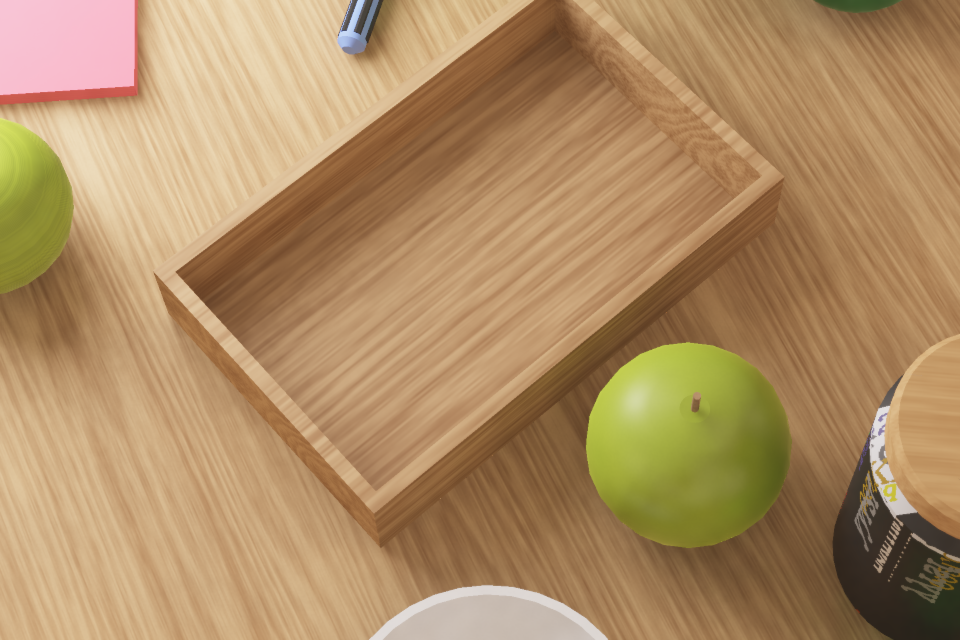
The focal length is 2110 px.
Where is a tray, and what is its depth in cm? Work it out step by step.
Location: (468, 253)
Endpoints: (261, 414), (672, 74)
Apparent size = √((672 − 261)² + (414 − 74)²) = 533 px
Actual size ≈ 18.5 cm
Depth = focal length × actual size / apparent size = 2110 × 18.5 / 533 = 73.2 cm
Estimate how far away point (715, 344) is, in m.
0.728
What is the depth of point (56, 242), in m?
0.718
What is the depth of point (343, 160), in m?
0.735
